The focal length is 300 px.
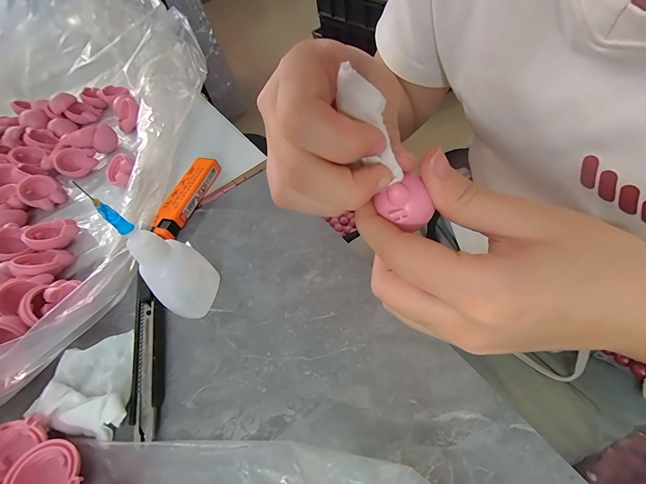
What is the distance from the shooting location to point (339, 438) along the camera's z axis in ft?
0.480

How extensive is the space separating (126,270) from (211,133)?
16.9 cm

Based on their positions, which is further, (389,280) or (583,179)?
(583,179)

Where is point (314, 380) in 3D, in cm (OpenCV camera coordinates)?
(-0.4, 7.4, 16.3)

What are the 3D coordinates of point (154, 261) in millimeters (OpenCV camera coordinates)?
(-85, 10, 155)

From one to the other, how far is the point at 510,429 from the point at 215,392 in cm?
14.7

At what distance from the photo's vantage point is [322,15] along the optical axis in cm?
153.5

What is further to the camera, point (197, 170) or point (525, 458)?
point (197, 170)

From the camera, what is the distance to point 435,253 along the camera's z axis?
120mm

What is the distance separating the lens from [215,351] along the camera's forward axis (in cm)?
18.1

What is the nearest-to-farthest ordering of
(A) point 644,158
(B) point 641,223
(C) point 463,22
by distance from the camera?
(A) point 644,158 < (B) point 641,223 < (C) point 463,22

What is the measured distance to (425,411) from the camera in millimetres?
147

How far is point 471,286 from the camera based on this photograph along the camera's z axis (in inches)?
4.32

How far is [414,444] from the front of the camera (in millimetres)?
141

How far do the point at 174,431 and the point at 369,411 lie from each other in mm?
103

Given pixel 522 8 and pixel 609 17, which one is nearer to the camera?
pixel 609 17

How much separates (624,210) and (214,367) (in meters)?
0.264

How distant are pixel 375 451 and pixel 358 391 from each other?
0.086 ft

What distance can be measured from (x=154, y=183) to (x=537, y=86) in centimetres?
28.6

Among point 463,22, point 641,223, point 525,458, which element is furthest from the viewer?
point 463,22

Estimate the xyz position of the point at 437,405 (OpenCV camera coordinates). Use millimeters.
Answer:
(56, 80, 148)

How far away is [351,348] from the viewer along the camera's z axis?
17.0 cm

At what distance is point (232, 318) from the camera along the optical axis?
0.192 metres
